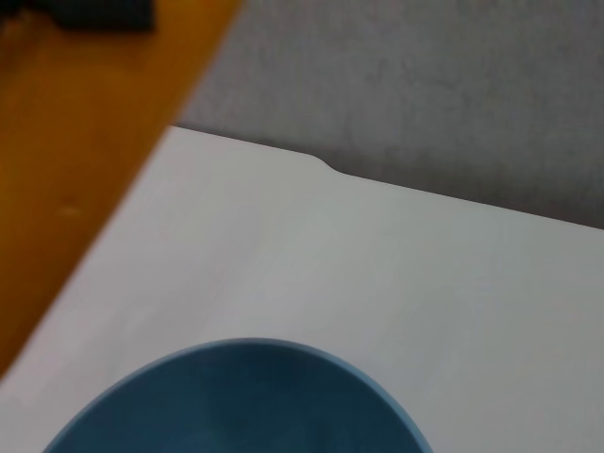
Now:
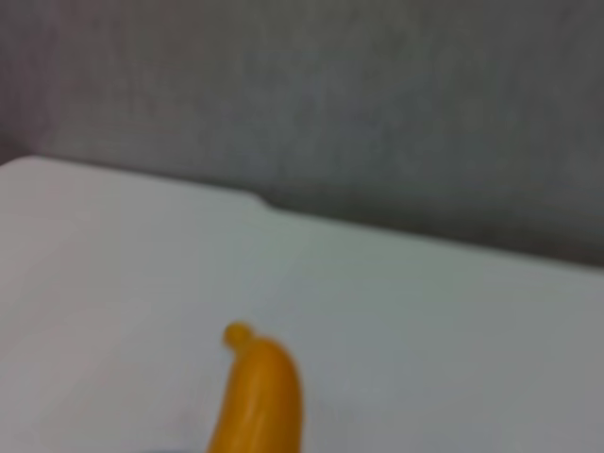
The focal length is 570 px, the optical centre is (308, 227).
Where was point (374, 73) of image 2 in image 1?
[456, 40]
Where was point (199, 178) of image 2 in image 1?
[255, 144]
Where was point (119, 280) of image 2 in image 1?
[187, 241]
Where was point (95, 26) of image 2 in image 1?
out of view
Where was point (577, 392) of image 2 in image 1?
out of view
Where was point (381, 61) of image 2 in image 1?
[466, 29]
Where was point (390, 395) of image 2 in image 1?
[478, 369]
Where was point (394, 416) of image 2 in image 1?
[486, 389]
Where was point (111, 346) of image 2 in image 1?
[188, 306]
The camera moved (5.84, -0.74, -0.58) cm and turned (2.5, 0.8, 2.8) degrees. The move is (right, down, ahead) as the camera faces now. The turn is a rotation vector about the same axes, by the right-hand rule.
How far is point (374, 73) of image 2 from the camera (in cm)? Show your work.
Same point in image 1: (456, 40)
Lens distortion: small
With the camera's turn undone = (456, 40) rotated by (-2.5, -0.8, -2.8) degrees = (437, 61)
Parallax in x = 437 - 374 = 63 px
Pixels from centre = 437 - 308 = 129 px
Depth = (focal length × move right - pixels from centre × move ahead) / parallax = (570 × 5.84 - 129 × (-0.58)) / 63 = (3328.8 - (-74.82)) / 63 = 3403.62 / 63 = 54.0 cm
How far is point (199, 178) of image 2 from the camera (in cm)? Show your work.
Same point in image 1: (255, 144)
Lens distortion: small
With the camera's turn undone = (255, 144) rotated by (-2.5, -0.8, -2.8) degrees = (244, 172)
Parallax in x = 244 - 199 = 45 px
Pixels from centre = 244 - 308 = -64 px
Depth = (focal length × move right - pixels from centre × move ahead) / parallax = (570 × 5.84 - (-64) × (-0.58)) / 45 = (3328.8 - 37.12) / 45 = 3291.68 / 45 = 73.1 cm
